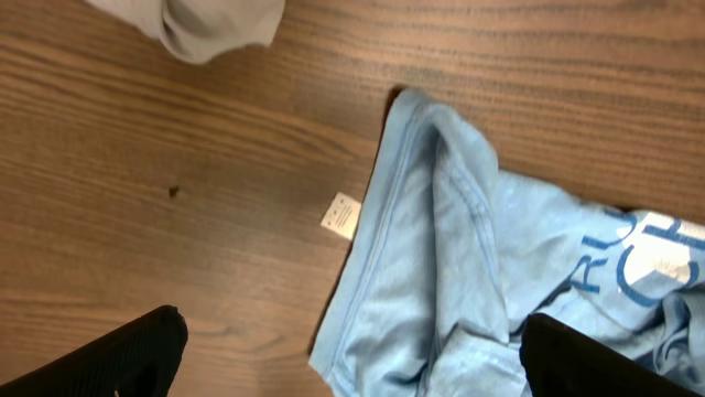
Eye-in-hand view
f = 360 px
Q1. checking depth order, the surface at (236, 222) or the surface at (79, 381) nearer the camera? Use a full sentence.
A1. Comparing the surface at (236, 222) with the surface at (79, 381), the nearer to the camera is the surface at (79, 381).

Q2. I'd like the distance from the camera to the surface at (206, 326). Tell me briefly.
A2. The surface at (206, 326) sits 26.1 cm from the camera.

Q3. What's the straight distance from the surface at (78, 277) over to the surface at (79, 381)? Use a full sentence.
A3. The vector from the surface at (78, 277) to the surface at (79, 381) has a length of 22.7 cm.

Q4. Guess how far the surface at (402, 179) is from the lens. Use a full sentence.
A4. The picture puts the surface at (402, 179) at a depth of 22.9 cm.

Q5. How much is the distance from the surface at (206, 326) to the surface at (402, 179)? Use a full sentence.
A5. Between the surface at (206, 326) and the surface at (402, 179), the distance is 17.8 cm.

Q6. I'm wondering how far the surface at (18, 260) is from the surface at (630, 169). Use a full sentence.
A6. A straight line from the surface at (630, 169) to the surface at (18, 260) would be 41.0 cm long.

